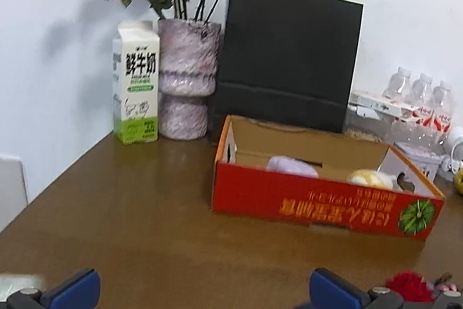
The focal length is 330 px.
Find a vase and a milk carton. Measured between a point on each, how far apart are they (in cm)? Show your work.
Vase: pixel (187, 79), depth ≈ 59.2 cm
Milk carton: pixel (136, 84), depth ≈ 57.2 cm
Offset across the image ≈ 9.3 cm
Depth offset = 59.2 - 57.2 = 2.0 cm
Total distance = √(offset across the image² + depth offset²) = √(9.3² + 2.0²) = 9.5 cm
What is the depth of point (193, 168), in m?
0.540
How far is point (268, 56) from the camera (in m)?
0.568
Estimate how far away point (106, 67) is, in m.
0.723
